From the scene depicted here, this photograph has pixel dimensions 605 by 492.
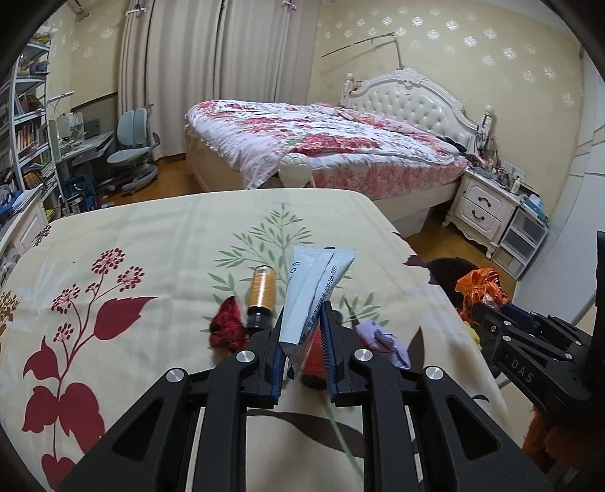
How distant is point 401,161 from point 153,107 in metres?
2.600

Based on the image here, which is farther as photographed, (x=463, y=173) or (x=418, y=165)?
(x=463, y=173)

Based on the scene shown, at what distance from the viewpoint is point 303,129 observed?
2.874 ft

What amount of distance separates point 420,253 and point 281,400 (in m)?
1.513

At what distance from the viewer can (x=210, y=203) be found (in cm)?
37.0

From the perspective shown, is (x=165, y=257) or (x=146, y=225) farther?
(x=146, y=225)

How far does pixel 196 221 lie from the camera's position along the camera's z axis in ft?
1.067

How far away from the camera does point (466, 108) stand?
1488 mm

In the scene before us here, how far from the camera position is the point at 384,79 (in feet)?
6.574

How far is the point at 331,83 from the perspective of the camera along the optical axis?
2.687 meters

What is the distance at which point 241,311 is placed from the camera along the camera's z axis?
21.5 cm

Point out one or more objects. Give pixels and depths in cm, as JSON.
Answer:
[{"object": "white tube", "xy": [311, 290], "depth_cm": 11.3}, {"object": "black bin", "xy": [448, 270], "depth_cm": 45.6}, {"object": "orange wrapper", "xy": [482, 290], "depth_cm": 16.7}, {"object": "red bottle", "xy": [313, 360], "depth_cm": 16.3}]

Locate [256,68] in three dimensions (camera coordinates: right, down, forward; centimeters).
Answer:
(-60.3, -234.2, 218.3)

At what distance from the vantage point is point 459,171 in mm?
1395

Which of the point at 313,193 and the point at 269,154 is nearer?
the point at 313,193

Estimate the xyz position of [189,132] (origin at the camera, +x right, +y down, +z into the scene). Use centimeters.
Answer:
(-93.9, -99.8, 154.0)

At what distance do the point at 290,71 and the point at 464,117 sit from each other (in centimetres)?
228.3

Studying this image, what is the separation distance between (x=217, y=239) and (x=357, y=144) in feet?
2.579
